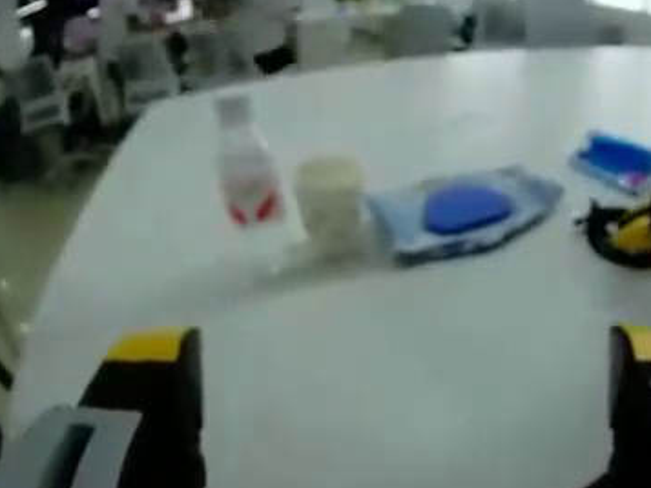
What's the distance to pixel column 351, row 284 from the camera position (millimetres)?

Approx. 356 millimetres.

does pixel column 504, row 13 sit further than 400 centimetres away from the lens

No.

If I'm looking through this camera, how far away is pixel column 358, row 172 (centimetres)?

Approx. 35.9 centimetres.

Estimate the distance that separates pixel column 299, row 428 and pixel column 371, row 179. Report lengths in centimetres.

Approx. 35.0 centimetres.

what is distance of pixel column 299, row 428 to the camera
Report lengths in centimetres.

Approx. 24.6 centimetres.

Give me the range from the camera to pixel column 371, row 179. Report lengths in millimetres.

Approx. 510 millimetres.

